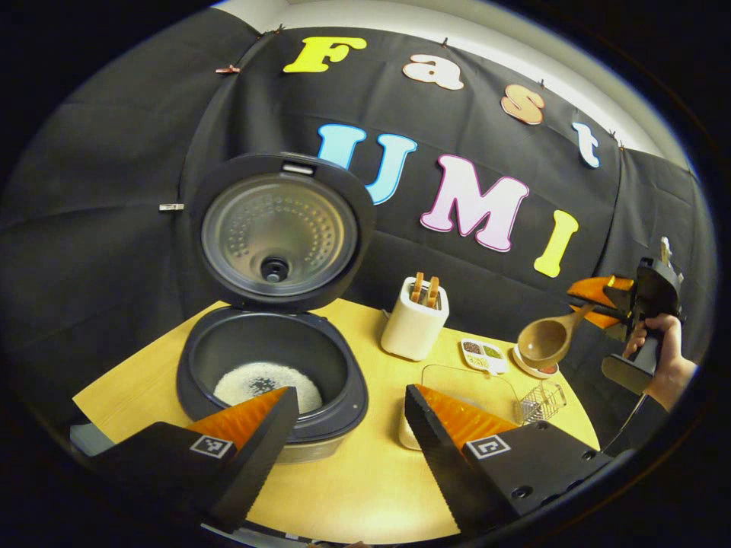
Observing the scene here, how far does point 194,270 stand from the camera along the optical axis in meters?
0.769

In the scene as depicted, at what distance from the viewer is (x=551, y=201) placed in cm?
67.2

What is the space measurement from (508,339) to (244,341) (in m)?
0.989

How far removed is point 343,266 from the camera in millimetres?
348

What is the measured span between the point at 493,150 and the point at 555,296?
27.63 inches

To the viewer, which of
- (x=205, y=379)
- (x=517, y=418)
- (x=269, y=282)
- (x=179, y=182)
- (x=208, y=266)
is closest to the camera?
(x=205, y=379)

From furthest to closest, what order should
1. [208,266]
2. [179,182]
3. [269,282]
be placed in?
[179,182] > [269,282] > [208,266]

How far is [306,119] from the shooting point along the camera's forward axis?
0.665 m

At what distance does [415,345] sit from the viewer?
0.544 m

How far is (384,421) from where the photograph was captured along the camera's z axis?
35.8cm

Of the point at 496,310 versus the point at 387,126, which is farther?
the point at 496,310

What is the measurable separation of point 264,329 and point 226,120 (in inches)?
35.70

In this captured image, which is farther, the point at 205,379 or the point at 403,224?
the point at 403,224

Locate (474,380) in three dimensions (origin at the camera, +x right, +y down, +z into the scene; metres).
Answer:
(0.285, 0.305, 0.525)

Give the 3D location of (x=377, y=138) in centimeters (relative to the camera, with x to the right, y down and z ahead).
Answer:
(4.5, -50.0, 68.1)

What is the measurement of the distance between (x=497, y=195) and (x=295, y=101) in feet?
2.649

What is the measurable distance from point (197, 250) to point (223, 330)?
13.1 cm

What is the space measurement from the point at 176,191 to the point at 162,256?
28.7 cm

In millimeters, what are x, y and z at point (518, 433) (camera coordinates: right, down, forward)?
(64, 72, 62)

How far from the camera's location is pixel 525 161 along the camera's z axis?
24.96 inches

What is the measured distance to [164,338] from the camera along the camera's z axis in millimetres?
371

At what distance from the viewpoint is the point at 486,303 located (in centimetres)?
83.9
